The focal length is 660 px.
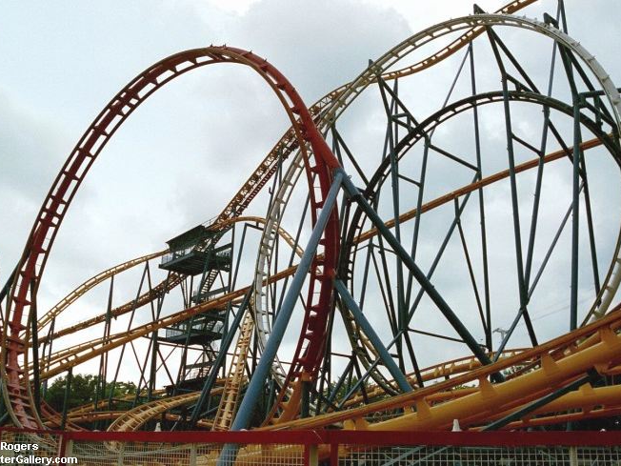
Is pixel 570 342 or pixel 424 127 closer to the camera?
pixel 570 342

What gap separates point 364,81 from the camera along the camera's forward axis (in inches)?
402

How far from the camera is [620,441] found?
257cm

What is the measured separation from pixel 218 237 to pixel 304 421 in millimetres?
12920

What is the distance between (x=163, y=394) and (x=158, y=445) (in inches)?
614

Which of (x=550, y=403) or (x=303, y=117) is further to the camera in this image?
(x=303, y=117)

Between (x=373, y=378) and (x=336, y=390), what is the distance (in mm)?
636

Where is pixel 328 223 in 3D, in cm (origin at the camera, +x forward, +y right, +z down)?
(867, 23, -13)

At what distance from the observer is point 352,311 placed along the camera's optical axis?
764 cm

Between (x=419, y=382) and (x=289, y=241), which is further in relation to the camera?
(x=289, y=241)

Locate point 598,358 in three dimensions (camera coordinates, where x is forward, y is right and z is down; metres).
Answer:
(5.05, 2.20, 0.96)

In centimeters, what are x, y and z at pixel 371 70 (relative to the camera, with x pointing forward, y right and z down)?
(1002, 93, -248)

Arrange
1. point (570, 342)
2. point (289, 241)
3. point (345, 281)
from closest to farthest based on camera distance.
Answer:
1. point (570, 342)
2. point (345, 281)
3. point (289, 241)

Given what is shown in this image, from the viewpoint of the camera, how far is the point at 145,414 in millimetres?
13603

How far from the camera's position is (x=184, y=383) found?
16.6m

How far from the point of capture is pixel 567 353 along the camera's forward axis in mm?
5355

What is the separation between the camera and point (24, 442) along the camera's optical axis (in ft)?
14.9

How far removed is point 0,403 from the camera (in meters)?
10.9

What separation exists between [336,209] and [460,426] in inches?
153

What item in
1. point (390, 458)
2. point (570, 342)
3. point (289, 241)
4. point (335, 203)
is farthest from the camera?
point (289, 241)

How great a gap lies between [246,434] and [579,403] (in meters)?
3.88

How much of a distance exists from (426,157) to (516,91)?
1834mm

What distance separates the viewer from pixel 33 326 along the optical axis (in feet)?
32.7
